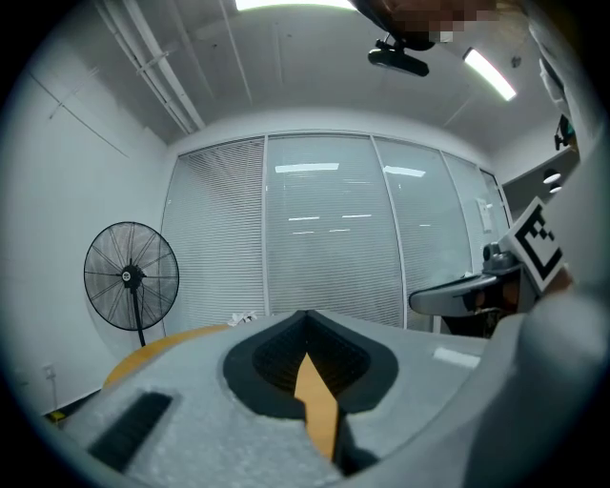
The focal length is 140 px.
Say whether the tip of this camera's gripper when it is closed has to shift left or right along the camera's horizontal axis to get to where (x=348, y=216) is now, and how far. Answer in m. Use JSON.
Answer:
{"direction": "right", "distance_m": 0.344}

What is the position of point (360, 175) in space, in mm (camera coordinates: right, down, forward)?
(500, -582, 1167)

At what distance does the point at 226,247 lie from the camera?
1.101 metres

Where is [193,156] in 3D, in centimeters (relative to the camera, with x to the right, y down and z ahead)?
(-127.7, -96.9, 126.2)

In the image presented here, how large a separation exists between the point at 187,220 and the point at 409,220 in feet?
6.695

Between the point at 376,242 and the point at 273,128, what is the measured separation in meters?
1.519

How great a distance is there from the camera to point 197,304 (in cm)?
103.4

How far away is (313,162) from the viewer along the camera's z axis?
1198 millimetres

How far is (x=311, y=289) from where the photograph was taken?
41.01 inches

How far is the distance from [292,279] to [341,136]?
1441mm

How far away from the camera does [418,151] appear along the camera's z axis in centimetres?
120.4

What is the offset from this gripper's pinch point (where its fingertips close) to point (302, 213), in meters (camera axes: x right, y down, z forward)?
(-0.023, -0.270, 1.019)

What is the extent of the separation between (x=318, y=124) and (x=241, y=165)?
0.903 metres

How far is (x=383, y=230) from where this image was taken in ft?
3.580

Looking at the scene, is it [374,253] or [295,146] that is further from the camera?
[295,146]

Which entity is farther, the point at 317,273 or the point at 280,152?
the point at 280,152

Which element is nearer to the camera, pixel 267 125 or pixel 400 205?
pixel 400 205

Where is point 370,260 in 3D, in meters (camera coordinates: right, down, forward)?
(0.514, 0.153, 1.060)

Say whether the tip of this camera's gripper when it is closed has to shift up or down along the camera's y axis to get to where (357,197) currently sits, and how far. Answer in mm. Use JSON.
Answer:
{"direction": "up", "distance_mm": 418}

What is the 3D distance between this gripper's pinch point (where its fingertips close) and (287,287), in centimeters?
99.3

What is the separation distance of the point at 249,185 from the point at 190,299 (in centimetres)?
116.5

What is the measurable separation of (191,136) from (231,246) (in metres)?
1.644

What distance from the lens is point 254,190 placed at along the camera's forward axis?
3.838ft

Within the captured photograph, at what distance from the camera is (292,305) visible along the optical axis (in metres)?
1.026

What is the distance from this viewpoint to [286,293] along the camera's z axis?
1.042 meters
